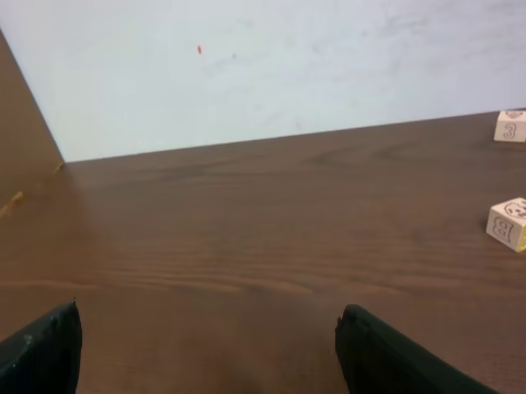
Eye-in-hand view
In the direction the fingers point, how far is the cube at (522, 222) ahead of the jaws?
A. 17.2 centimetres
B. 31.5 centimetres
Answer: A
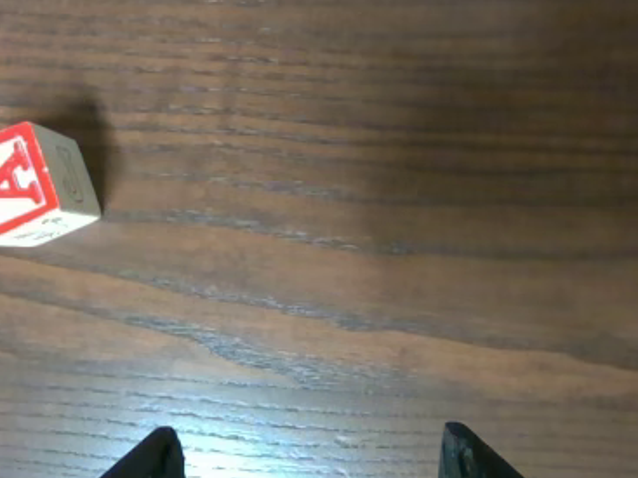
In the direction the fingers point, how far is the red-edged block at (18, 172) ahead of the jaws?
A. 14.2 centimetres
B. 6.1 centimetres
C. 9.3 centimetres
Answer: C
